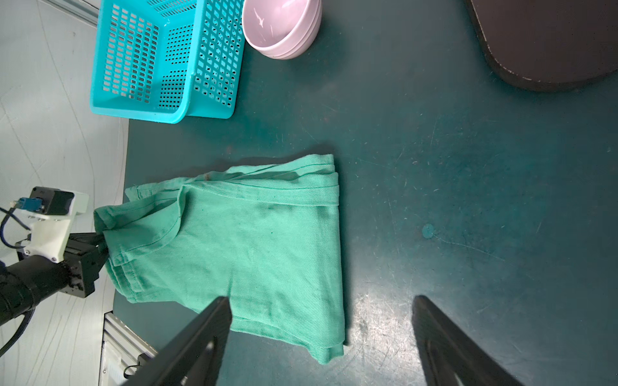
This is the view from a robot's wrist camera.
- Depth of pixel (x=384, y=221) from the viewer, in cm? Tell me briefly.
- I'd say 26.2 cm.
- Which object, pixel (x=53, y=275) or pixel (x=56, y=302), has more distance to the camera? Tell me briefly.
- It's pixel (x=56, y=302).
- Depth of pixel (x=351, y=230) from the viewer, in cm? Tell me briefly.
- Somewhere near 28.1 cm.
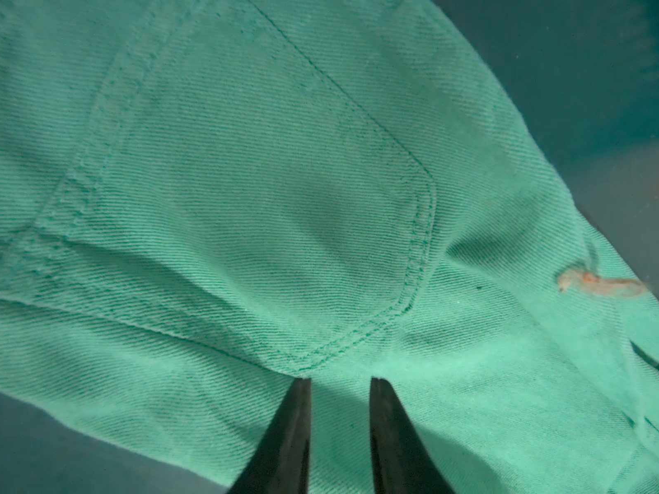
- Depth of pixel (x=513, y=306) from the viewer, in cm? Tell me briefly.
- I'd say 14.4 cm.
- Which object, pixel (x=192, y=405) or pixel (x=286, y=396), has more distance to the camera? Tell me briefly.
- It's pixel (x=192, y=405).
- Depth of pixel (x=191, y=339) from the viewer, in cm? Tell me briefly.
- Somewhere near 12.2 cm.
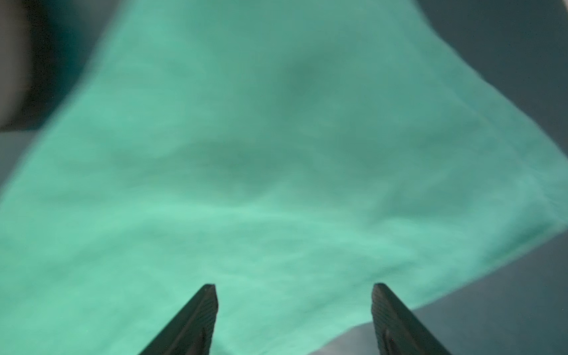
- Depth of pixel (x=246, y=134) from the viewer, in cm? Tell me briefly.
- I'd say 13.8 cm.
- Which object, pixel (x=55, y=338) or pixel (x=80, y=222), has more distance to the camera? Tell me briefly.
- It's pixel (x=55, y=338).
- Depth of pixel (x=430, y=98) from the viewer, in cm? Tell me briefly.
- Somewhere near 11.8 cm.
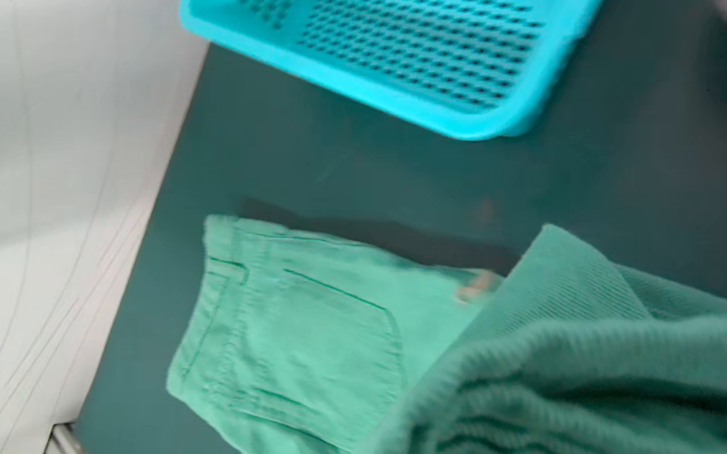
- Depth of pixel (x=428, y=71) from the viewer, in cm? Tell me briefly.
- I'd say 39.4 cm.
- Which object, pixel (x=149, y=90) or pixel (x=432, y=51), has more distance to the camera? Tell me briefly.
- It's pixel (x=149, y=90).
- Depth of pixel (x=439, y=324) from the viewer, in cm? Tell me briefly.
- Somewhere near 32.5 cm.
